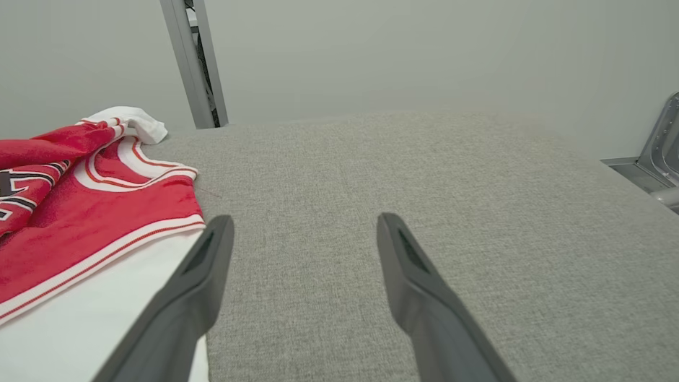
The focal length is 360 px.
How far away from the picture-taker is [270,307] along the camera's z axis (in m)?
0.195

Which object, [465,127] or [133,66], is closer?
[465,127]

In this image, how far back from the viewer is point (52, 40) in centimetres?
50.3

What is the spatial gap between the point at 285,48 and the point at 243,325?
1.684ft

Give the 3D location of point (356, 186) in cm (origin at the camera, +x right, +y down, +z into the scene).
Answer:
(1.3, -0.3, 28.5)

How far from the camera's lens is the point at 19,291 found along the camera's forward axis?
0.190 meters

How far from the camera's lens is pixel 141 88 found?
577mm

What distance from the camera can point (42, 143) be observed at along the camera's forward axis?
266mm

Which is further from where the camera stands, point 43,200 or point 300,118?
point 300,118

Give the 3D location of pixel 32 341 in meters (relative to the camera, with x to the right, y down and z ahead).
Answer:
(-0.157, 0.078, 0.170)

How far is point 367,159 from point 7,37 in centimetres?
60.9

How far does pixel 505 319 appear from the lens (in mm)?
201

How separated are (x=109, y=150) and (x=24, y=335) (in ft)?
0.676

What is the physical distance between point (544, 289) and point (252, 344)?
163mm

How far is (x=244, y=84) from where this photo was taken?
24.22 inches

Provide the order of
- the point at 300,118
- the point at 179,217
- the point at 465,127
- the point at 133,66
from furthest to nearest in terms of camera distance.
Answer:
the point at 300,118 → the point at 133,66 → the point at 465,127 → the point at 179,217

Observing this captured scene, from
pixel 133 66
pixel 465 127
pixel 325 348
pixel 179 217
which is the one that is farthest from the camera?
pixel 133 66

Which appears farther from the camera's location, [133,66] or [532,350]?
[133,66]

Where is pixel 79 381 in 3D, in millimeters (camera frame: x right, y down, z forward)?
(-119, 88, 156)

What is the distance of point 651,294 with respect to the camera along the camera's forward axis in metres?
0.219

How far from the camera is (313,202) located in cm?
26.8

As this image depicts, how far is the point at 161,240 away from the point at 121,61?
0.477 m

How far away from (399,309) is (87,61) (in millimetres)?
660
